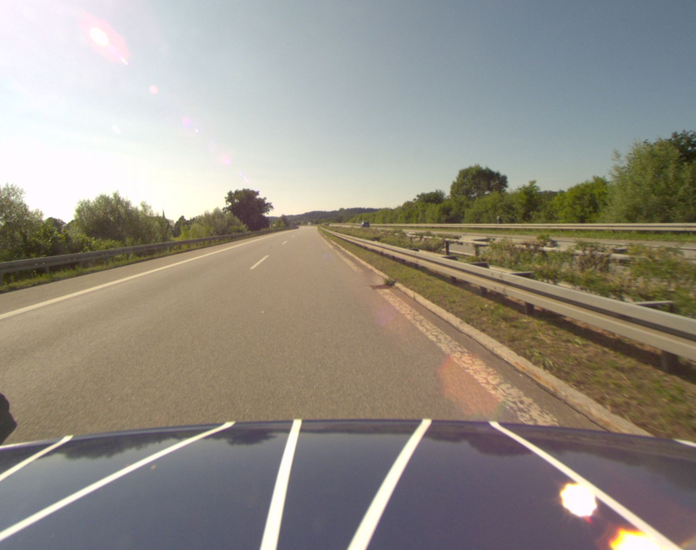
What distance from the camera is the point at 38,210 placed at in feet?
65.9

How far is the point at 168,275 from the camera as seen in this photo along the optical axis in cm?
1290

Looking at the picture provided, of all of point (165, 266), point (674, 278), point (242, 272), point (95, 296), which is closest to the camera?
point (674, 278)

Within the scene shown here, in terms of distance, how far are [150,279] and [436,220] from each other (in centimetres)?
4992

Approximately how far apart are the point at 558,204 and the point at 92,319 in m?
35.9

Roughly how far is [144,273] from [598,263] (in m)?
13.7

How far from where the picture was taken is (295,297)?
8685 millimetres

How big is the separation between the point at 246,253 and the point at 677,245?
19799 mm

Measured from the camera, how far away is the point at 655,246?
57.0 ft

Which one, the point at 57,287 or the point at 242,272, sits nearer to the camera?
the point at 57,287

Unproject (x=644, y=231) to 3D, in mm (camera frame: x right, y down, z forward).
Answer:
(13540, -2157, 19784)

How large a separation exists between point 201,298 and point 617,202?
23.6 meters

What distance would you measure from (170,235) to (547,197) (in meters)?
35.7

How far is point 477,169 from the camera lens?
74.4 m

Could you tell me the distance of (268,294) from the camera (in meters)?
9.14

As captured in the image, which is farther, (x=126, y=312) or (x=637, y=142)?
(x=637, y=142)

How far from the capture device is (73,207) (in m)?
25.6

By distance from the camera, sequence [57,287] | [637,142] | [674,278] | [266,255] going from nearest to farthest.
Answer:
[674,278] → [57,287] → [266,255] → [637,142]

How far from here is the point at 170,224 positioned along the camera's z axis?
35790 millimetres

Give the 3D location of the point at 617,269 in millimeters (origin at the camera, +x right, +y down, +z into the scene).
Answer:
(3391, -112, 5465)

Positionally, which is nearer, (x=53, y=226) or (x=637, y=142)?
(x=53, y=226)

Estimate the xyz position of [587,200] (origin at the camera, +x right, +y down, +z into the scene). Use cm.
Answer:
(1675, -547, 2952)

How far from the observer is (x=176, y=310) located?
7484mm
